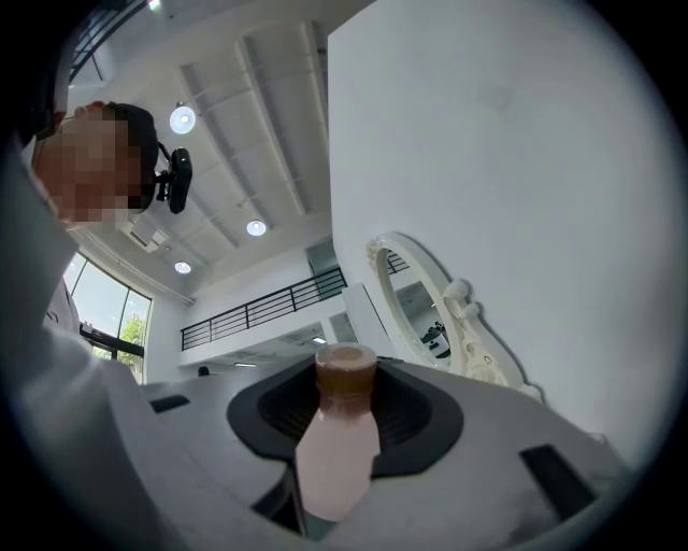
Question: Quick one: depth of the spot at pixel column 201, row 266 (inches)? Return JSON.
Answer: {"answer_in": 200.8}

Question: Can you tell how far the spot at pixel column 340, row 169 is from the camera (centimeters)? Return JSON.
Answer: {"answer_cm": 101.4}

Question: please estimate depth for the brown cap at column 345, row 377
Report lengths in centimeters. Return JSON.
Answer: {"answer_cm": 8.3}

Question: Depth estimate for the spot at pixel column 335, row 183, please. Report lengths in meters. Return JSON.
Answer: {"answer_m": 1.279}

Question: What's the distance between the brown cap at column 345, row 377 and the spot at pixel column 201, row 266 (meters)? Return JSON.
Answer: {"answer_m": 7.535}

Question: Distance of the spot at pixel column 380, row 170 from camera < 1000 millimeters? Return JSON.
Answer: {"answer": true}

